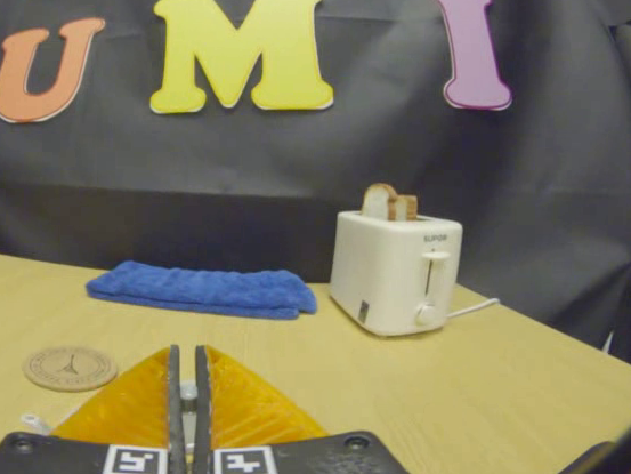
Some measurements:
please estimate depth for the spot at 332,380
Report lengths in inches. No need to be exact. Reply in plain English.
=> The spot at 332,380 sits 14 in from the camera.
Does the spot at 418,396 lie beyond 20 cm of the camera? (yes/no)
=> Yes
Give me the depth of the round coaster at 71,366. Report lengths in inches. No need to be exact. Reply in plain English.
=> The z-distance from the camera to the round coaster at 71,366 is 11 in.
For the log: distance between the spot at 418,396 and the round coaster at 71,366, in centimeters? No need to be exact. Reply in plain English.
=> Between the spot at 418,396 and the round coaster at 71,366, the distance is 34 cm.
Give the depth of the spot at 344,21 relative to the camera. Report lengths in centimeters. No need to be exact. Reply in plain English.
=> From where the picture was taken, the spot at 344,21 is about 64 cm away.
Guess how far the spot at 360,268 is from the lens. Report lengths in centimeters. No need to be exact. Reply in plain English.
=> The distance from the camera to the spot at 360,268 is 55 cm.
